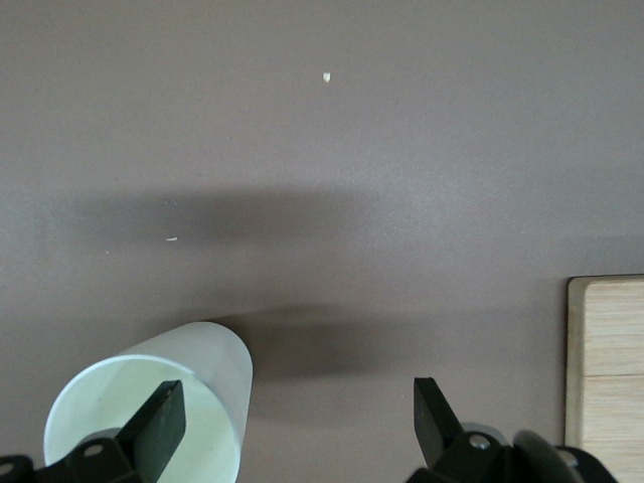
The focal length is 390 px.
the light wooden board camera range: 21.6 cm.
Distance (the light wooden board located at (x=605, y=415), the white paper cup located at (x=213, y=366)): 21.5 cm.
